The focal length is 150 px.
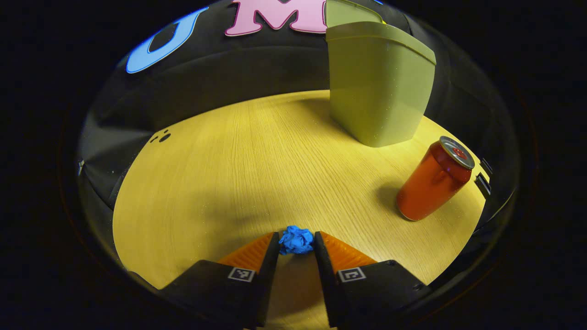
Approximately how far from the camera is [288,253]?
125 millimetres

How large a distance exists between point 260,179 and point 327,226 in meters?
0.117

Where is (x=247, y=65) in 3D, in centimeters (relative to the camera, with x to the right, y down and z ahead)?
(-15.4, -38.3, 34.6)

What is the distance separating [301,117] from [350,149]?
0.556ft

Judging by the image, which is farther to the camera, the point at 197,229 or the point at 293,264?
the point at 197,229

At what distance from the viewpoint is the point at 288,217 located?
0.530 ft

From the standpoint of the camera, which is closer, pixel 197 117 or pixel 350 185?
pixel 350 185

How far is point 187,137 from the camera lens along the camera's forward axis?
32.8 centimetres

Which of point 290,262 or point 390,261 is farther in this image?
point 290,262

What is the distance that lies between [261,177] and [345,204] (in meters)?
0.125

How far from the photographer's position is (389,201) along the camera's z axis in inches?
6.48

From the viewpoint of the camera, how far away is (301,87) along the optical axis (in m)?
0.499

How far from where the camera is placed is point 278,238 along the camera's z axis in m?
0.129

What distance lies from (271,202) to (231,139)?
0.197 meters

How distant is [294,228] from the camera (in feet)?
0.447

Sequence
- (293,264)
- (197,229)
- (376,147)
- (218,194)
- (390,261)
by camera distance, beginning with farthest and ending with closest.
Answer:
(376,147), (218,194), (197,229), (293,264), (390,261)

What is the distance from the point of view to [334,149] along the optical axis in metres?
0.249

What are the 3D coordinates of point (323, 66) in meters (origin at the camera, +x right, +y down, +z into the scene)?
(0.101, -0.420, 0.403)

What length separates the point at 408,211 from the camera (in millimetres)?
135

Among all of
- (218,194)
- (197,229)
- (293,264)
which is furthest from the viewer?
(218,194)

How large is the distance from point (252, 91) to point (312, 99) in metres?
0.220

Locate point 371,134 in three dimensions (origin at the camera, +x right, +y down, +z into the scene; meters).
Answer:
(0.135, -0.068, 0.230)

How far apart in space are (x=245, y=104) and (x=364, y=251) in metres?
0.553
